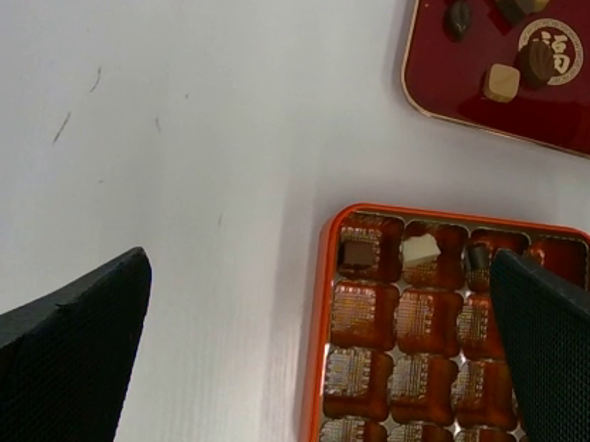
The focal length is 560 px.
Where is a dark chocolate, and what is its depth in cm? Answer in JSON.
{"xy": [458, 19], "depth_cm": 42.1}
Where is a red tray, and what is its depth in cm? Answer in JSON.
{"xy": [559, 116], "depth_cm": 43.5}
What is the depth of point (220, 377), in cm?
37.5
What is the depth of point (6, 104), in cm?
37.7
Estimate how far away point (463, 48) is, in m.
0.429
